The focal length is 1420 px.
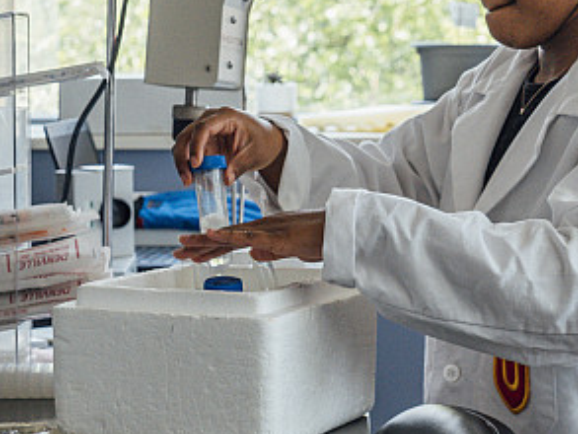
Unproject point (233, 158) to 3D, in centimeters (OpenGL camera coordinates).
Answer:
(-7, 7, -172)

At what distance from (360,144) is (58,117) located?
4.73 ft

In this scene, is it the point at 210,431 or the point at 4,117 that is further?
the point at 4,117

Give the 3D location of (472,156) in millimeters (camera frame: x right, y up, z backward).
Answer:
(227, 74, -1753)

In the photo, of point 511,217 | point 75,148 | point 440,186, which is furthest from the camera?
point 75,148

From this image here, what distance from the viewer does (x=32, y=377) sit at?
1.60 meters

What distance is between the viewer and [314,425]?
1.38m

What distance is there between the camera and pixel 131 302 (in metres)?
1.34

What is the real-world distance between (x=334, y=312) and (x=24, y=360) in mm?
552

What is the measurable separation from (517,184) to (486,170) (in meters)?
0.12

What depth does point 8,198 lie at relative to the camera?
215 cm

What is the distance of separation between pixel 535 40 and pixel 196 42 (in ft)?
1.29

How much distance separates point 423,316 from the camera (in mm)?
1356

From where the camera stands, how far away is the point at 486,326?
1.35m

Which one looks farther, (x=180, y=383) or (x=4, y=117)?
(x=4, y=117)

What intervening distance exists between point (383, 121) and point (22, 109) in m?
1.44

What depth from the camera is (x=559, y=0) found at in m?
1.60

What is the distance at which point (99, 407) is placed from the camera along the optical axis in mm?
1363

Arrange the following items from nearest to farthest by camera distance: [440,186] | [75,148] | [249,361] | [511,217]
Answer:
[249,361]
[511,217]
[440,186]
[75,148]

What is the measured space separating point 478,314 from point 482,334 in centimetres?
2

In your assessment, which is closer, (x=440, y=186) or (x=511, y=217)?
(x=511, y=217)

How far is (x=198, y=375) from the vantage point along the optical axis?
1313 mm

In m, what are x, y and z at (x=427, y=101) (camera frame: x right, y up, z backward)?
(0.33, 0.28, -3.40)
